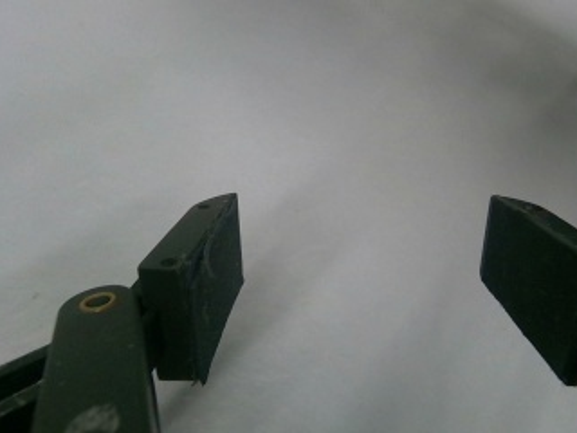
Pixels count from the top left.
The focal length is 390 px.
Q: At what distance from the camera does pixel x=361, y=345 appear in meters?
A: about 0.142 metres
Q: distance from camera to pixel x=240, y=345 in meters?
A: about 0.132 metres
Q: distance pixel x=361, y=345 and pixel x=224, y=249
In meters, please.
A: about 0.078 metres
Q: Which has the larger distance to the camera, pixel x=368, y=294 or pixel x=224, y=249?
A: pixel x=368, y=294
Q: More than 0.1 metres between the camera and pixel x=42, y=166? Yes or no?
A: yes
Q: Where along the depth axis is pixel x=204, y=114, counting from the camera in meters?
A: about 0.165 metres
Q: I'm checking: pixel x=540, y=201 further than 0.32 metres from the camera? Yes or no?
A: no
